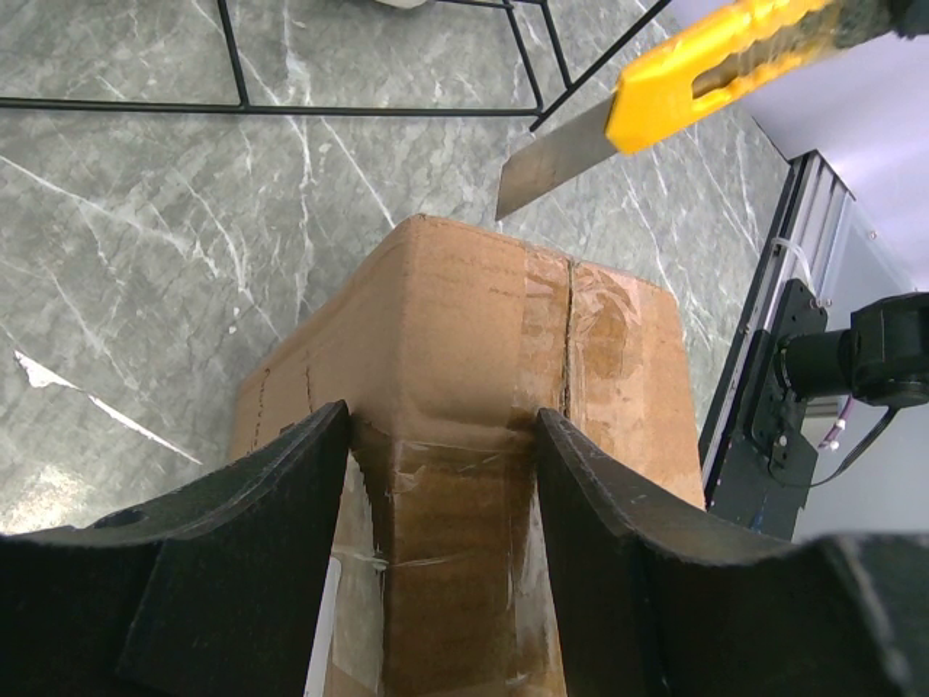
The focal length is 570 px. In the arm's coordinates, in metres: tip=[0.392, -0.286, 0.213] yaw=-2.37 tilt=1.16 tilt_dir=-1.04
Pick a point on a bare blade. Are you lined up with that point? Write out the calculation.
Bare blade: pixel (575, 145)
Spot straight below the gripper: (440, 419)
Offset right in the picture ≈ 0.007 m
Offset up in the picture ≈ 0.056 m
Picture right, in the arm's axes = (cos(yaw), sin(yaw)) = (cos(-2.37), sin(-2.37)) = (-0.717, -0.697)
Picture up, in the arm's axes = (-sin(yaw), cos(yaw)) = (0.697, -0.717)
Move = offset right · picture right + offset up · picture up = 0.007 · (-0.717, -0.697) + 0.056 · (0.697, -0.717) = (0.034, -0.045) m
New position = tip + move = (0.392, -0.286) + (0.034, -0.045) = (0.426, -0.331) m
Length of the move = √(0.034² + (-0.045)²) = 0.056 m
Lined up (within 0.02 m)? 0.056 ≥ 0.02, so no
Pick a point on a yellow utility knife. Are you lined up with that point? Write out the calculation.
Yellow utility knife: pixel (749, 42)
Spot straight below the gripper: (440, 419)
Offset right in the picture ≈ 0.022 m
Offset up in the picture ≈ 0.065 m
Picture right, in the arm's axes = (cos(yaw), sin(yaw)) = (cos(-2.37), sin(-2.37)) = (-0.717, -0.697)
Picture up, in the arm's axes = (-sin(yaw), cos(yaw)) = (0.697, -0.717)
Move = offset right · picture right + offset up · picture up = 0.022 · (-0.717, -0.697) + 0.065 · (0.697, -0.717) = (0.030, -0.062) m
New position = tip + move = (0.392, -0.286) + (0.030, -0.062) = (0.422, -0.348) m
Length of the move = √(0.030² + (-0.062)²) = 0.069 m
Lined up (within 0.02 m)? 0.069 ≥ 0.02, so no
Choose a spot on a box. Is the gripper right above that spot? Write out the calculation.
Box: pixel (466, 327)
Spot straight below the gripper: (440, 419)
Offset right in the picture ≈ -0.002 m
Offset up in the picture ≈ 0.020 m
Picture right, in the arm's axes = (cos(yaw), sin(yaw)) = (cos(-2.37), sin(-2.37)) = (-0.717, -0.697)
Picture up, in the arm's axes = (-sin(yaw), cos(yaw)) = (0.697, -0.717)
Move = offset right · picture right + offset up · picture up = -0.002 · (-0.717, -0.697) + 0.020 · (0.697, -0.717) = (0.015, -0.013) m
New position = tip + move = (0.392, -0.286) + (0.015, -0.013) = (0.407, -0.299) m
Length of the move = √(0.015² + (-0.013)²) = 0.01985 m
Lined up (within 0.02 m)? 0.01985 < 0.02, so yes
